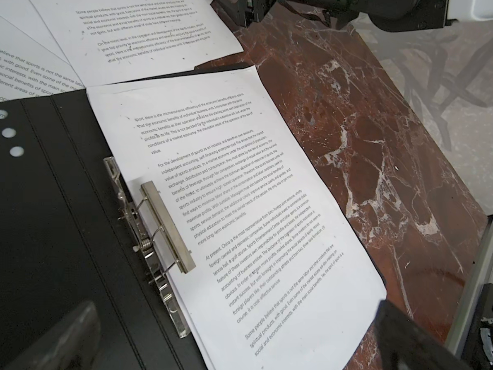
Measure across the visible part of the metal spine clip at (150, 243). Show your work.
Physical span ≈ 3.6 cm
Opposite edges: (136, 252), (177, 230)
Span in pixels = √((177 − 136)² + (252 − 230)²) = 47 px
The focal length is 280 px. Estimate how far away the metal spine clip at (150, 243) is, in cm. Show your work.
Distance from the camera = focal length × physical span / span in pixels = 280 × 3.6 / 47 = 21.4 cm
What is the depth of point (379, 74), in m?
0.578
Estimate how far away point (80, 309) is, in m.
0.088
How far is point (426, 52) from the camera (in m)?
0.589
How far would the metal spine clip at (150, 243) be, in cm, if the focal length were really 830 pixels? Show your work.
Distance from the camera = focal length × physical span / span in pixels = 830 × 3.6 / 47 = 63.6 cm
